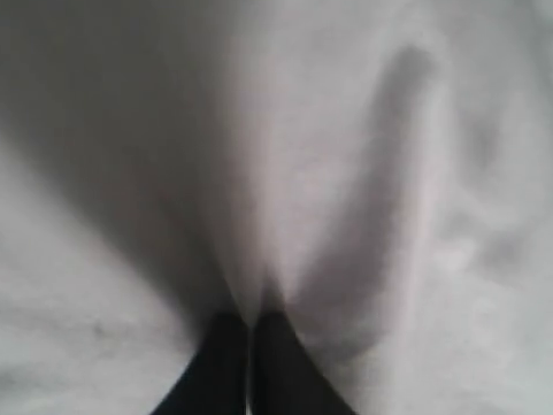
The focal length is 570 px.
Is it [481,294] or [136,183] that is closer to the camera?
[136,183]

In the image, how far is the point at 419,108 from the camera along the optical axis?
0.102m

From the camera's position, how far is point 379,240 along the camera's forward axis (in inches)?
4.34

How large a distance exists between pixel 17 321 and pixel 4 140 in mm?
33

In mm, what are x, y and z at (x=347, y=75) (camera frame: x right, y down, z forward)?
(12, -22, 97)

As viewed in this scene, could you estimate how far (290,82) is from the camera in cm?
9.5

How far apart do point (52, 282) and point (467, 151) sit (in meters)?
0.079

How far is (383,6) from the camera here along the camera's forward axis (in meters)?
0.094

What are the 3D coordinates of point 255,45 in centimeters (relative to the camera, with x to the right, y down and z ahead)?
(-0.3, -2.6, 9.2)

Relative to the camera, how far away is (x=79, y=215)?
3.78 inches

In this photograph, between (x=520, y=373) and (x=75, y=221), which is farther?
(x=520, y=373)

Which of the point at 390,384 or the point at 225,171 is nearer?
the point at 225,171

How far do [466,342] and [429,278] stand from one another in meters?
0.019

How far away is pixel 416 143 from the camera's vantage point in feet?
0.341

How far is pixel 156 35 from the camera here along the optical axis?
0.088 metres

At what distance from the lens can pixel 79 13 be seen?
0.085 meters

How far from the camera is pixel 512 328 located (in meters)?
0.125

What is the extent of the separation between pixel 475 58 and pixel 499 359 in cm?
6.6

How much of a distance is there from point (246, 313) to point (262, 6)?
0.186ft

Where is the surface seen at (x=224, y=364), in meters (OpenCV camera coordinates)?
(-0.009, 0.026, 0.093)

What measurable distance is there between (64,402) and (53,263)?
2.9 centimetres
